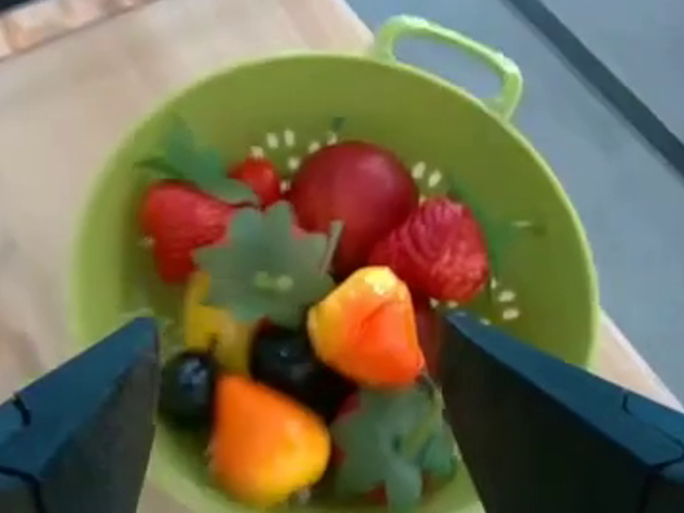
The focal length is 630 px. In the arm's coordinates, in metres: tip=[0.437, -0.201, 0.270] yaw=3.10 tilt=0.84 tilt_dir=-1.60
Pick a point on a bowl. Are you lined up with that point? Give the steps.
Bowl: pixel (487, 152)
Going straight down, the gripper lands at: (299, 423)
Offset right in the image ~ 0.063 m
Offset up in the image ~ 0.088 m
Image right, in the arm's axes = (cos(yaw), sin(yaw)) = (cos(3.10), sin(3.10)) = (-0.999, 0.042)
Image up, in the arm's axes = (-sin(yaw), cos(yaw)) = (-0.042, -0.999)
Move = offset right * image right + offset up * image up = 0.063 * (-0.999, 0.042) + 0.088 * (-0.042, -0.999) = (-0.067, -0.085) m
New position = tip + move = (0.437, -0.201) + (-0.067, -0.085) = (0.370, -0.286) m
Length of the move = sqrt((-0.067)**2 + (-0.085)**2) = 0.108 m
Lined up (within 0.02 m)? 0.108 >= 0.02, so no
